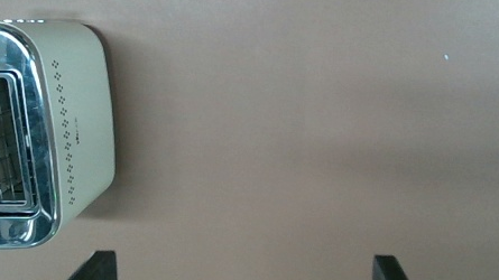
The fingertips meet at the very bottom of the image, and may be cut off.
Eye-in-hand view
**Question:** Current distance from fingertips to the toaster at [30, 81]? Report lengths in mm. Roughly is fine. Format: JSON
**Answer:** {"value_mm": 375}

